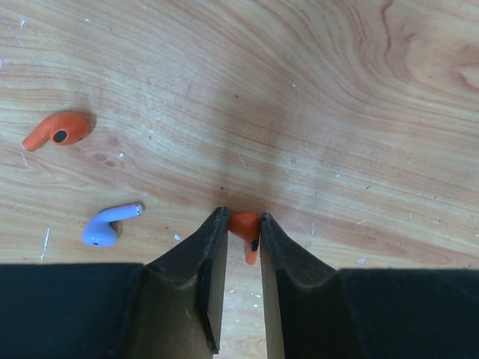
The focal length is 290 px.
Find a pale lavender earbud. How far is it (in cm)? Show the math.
Position in the image: (99, 233)
Endpoints: (90, 245), (127, 205)
Size in the image = √((127 - 90)² + (245 - 205)²) = 54 px
Physical size ≈ 2.7 cm
Depth = focal length × physical size / size in the image = 290 × 2.7 / 54 = 14.5 cm
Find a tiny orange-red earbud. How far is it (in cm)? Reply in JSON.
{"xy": [65, 127], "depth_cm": 11.8}
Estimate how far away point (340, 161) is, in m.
0.142
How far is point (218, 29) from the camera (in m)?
0.118
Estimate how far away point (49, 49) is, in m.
0.119
